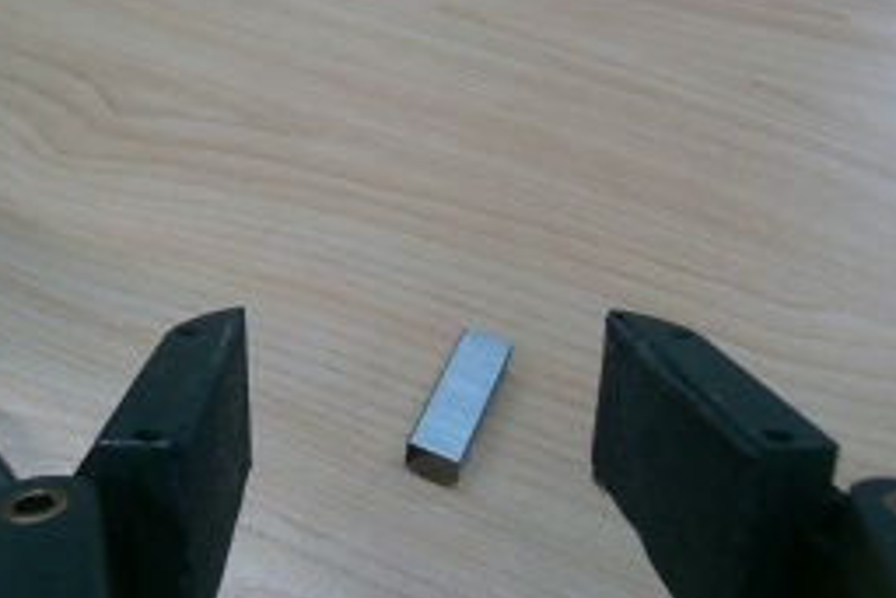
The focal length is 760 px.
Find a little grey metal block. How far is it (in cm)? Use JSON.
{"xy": [456, 407], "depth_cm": 17.1}
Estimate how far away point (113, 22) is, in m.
0.29
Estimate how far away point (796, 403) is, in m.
0.18
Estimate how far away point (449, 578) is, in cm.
15.6
